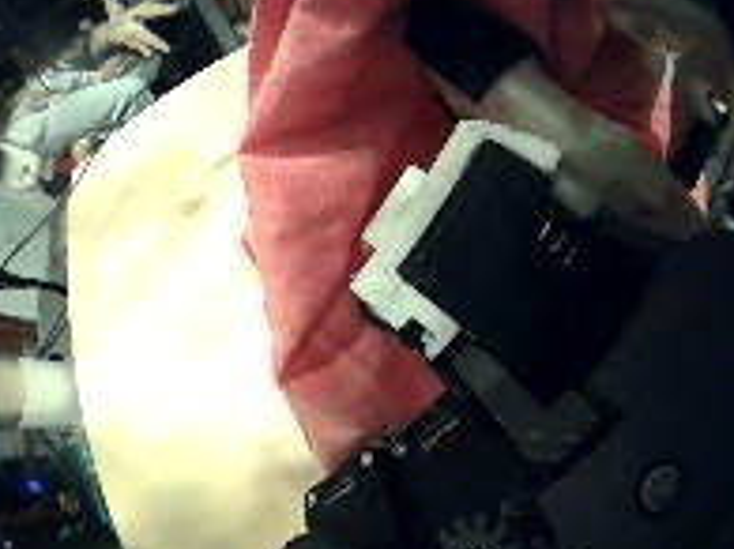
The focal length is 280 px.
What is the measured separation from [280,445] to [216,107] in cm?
43.8

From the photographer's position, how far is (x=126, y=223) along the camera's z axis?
0.943 feet

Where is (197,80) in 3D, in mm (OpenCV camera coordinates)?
(-262, -343, 370)

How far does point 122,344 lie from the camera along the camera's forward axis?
9.28 inches

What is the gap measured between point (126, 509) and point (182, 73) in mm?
2238

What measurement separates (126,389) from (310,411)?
0.224 metres

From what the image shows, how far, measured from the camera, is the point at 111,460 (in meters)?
0.192

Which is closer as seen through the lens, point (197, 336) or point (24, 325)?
point (197, 336)

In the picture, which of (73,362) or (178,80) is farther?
(178,80)

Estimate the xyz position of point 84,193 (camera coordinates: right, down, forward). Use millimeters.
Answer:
(-470, -156, 320)

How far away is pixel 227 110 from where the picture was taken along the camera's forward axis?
0.331 meters

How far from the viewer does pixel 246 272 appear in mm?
254

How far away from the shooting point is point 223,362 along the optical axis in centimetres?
22.8

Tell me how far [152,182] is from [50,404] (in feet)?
1.092

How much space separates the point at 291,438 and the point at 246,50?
569 millimetres

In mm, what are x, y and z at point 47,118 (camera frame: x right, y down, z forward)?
(-1071, -619, 502)

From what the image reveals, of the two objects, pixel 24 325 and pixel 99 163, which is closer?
pixel 99 163

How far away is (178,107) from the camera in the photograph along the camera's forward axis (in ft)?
1.155

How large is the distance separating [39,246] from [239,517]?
2135 mm

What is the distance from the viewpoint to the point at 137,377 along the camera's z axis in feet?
0.734

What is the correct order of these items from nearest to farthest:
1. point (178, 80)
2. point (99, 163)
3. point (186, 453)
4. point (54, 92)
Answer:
1. point (186, 453)
2. point (99, 163)
3. point (54, 92)
4. point (178, 80)

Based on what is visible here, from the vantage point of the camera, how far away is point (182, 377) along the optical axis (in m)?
0.224

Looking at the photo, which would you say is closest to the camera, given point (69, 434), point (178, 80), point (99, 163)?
point (69, 434)
